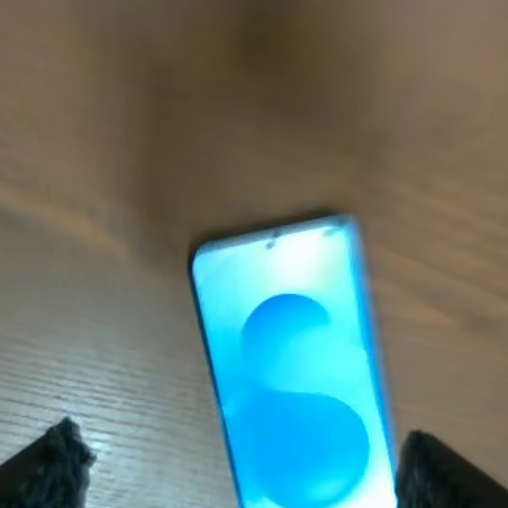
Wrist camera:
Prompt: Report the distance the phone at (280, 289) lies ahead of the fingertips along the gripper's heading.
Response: 0.133m

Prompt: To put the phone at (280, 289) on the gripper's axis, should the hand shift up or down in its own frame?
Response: down

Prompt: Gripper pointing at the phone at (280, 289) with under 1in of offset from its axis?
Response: no

